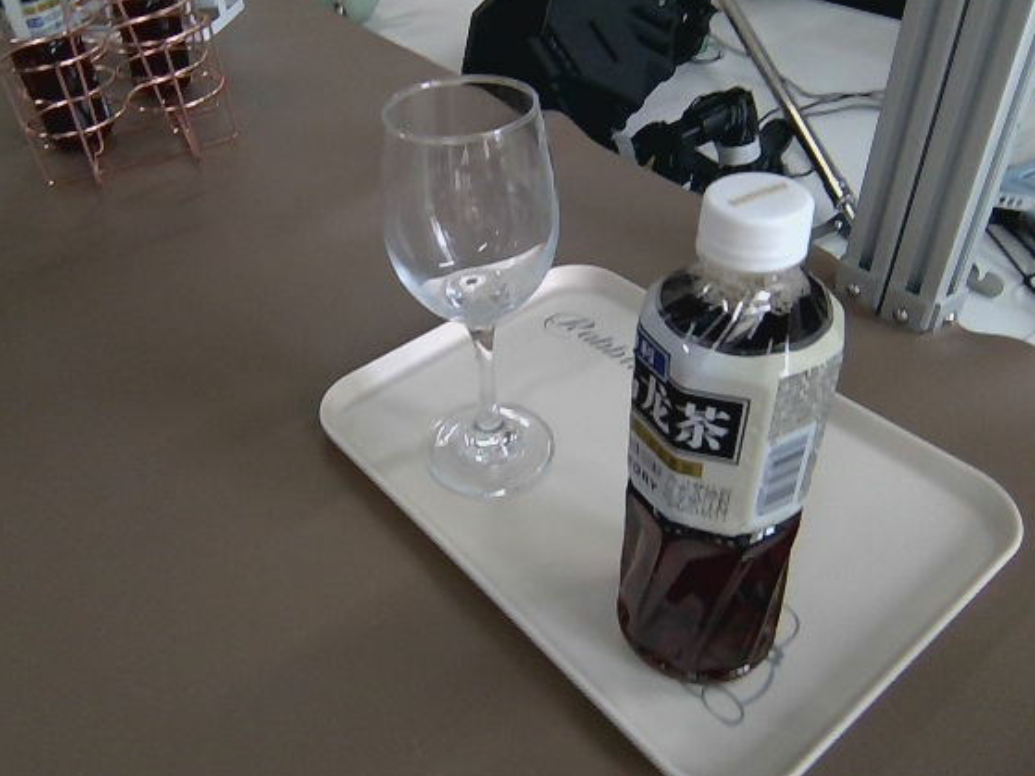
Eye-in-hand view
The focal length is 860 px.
[INFO] width across the bottle seen at x=741, y=330: 2.4 in
